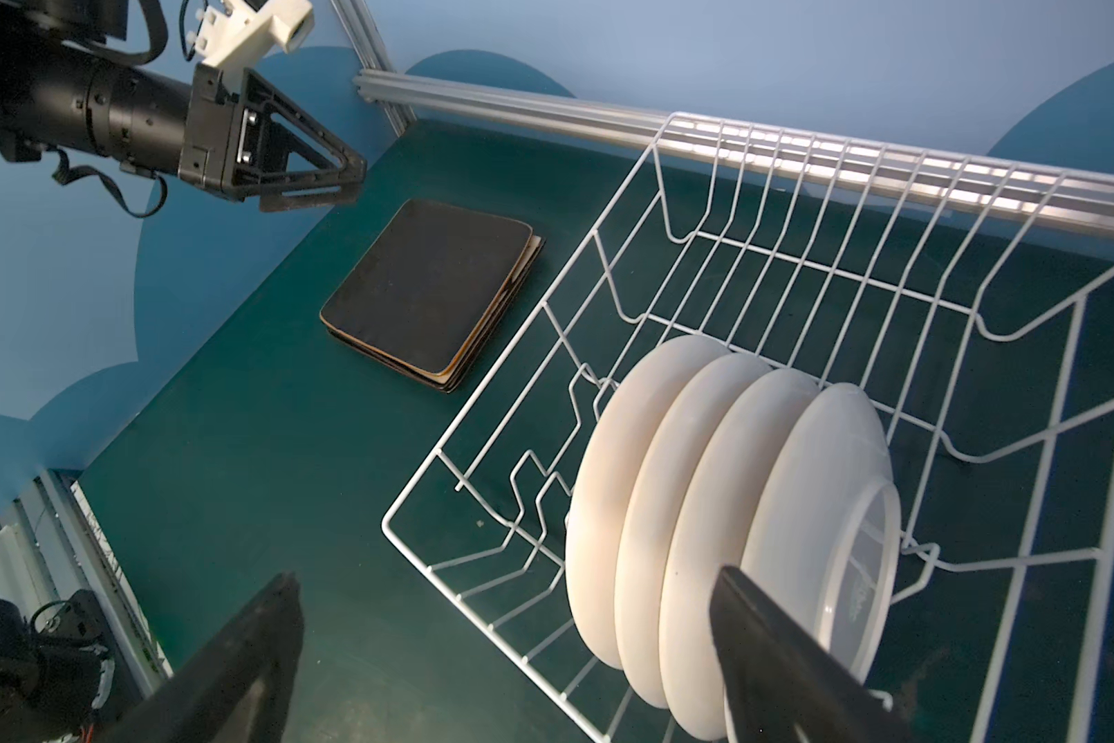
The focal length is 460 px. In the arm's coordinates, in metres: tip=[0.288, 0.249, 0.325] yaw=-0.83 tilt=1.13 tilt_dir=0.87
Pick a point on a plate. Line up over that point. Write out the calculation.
Plate: pixel (660, 375)
Going straight down, the gripper lands at: (591, 654)
Gap right in the image: about 0.059 m
Gap up in the image: about 0.112 m
Image right, in the arm's axes = (cos(yaw), sin(yaw)) = (cos(-0.83), sin(-0.83)) = (0.675, -0.738)
Image up, in the arm's axes = (-sin(yaw), cos(yaw)) = (0.738, 0.675)
Move = gap right * image right + gap up * image up = 0.059 * (0.675, -0.738) + 0.112 * (0.738, 0.675) = (0.122, 0.032) m
Goal = tip + move = (0.288, 0.249) + (0.122, 0.032) = (0.410, 0.281) m
Length of the move = sqrt(0.122^2 + 0.032^2) = 0.126 m
Lined up before moving (within 0.02 m)? 0.126 >= 0.02, so no
